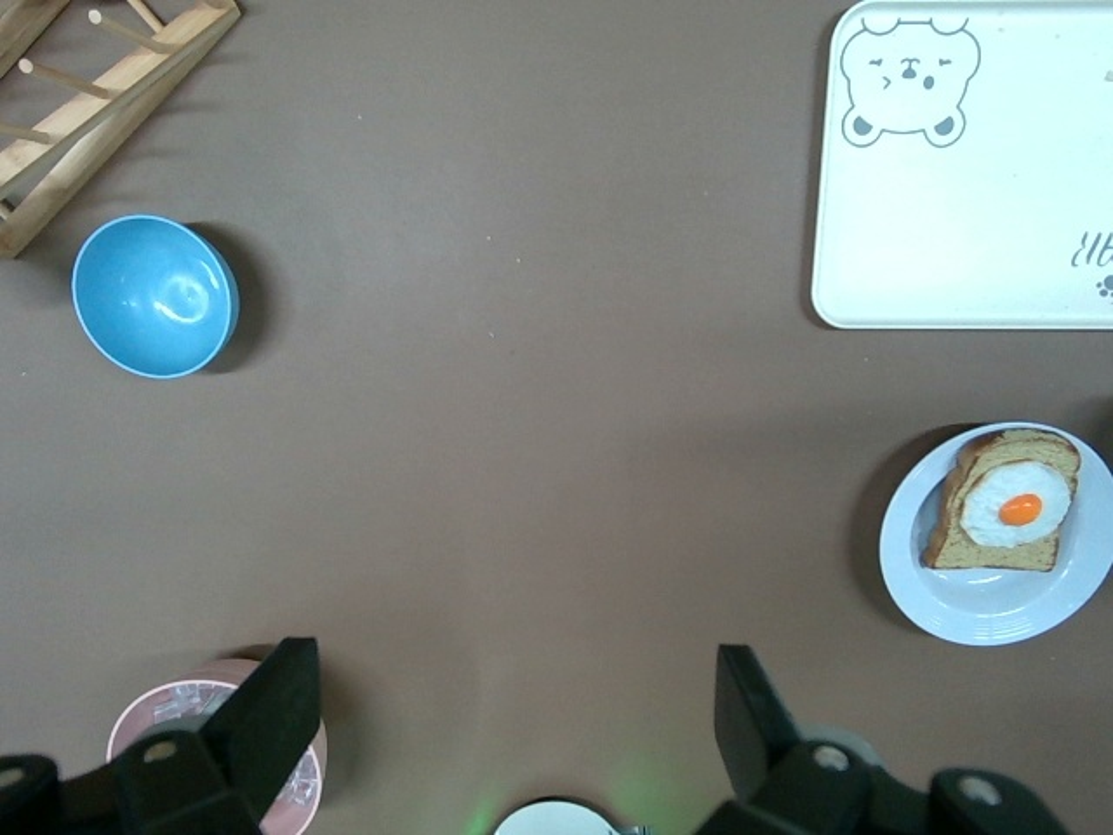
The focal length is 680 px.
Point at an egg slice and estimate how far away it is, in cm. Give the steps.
Position in the image: (1018, 503)
Edge pixels: (961, 517), (1071, 490)
Apparent size = √((1071 − 961)² + (517 − 490)²) = 113 px
Actual size ≈ 9.4 cm
Depth = focal length × actual size ÷ apparent size = 680 × 9.4 ÷ 113 = 56.6 cm
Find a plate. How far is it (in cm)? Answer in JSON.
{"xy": [979, 607], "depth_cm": 64.4}
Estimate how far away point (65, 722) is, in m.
0.710
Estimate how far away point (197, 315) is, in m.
0.603
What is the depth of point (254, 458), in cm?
64.4
